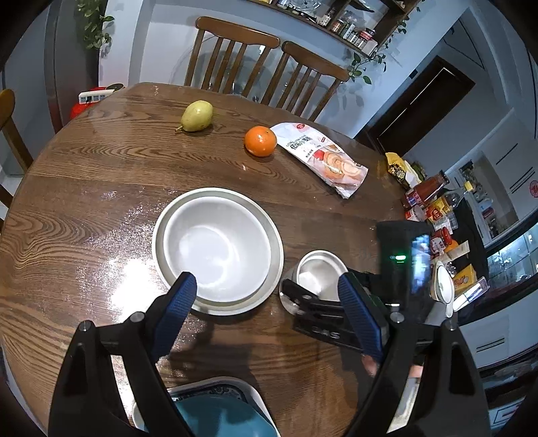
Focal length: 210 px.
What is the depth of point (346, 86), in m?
1.147
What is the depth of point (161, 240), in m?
0.183
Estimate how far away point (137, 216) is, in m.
0.228
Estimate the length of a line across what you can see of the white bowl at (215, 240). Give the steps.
Real span ≈ 11.5 cm
Opposite edges: (175, 210), (259, 286)
Span in pixels = √((259 - 175)² + (286 - 210)²) = 113 px
